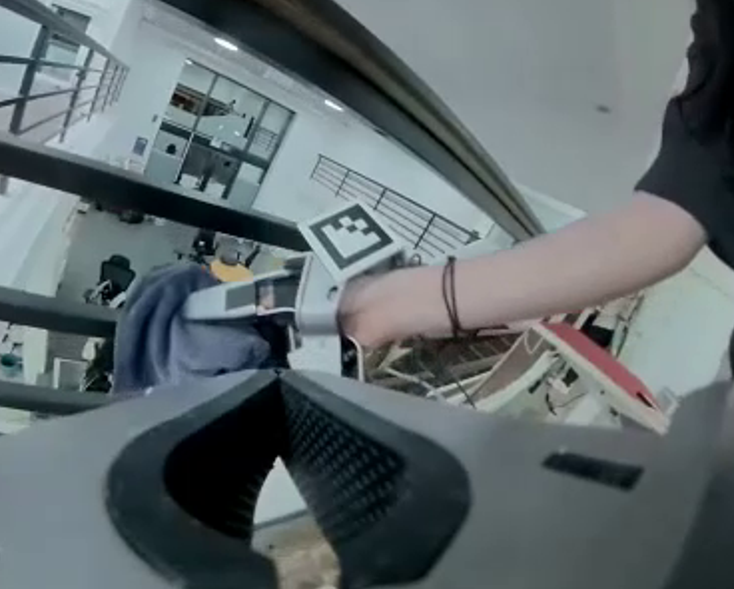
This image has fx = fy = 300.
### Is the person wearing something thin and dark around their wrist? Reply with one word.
Yes

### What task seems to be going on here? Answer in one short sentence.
Someone seems to be using a hand-held gripper to handle a cloth by a railing.

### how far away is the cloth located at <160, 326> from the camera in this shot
~235 millimeters

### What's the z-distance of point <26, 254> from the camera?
~703 millimeters

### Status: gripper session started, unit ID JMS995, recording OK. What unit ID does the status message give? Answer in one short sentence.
The unit ID is JMS995.

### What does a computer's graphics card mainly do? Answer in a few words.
Renders images for the display

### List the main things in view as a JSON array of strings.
["arm", "wristband", "hand-held gripper", "black-and-white square marker", "blue-grey cloth", "railings", "office chair", "glass doors", "ceiling lights", "red panel"]

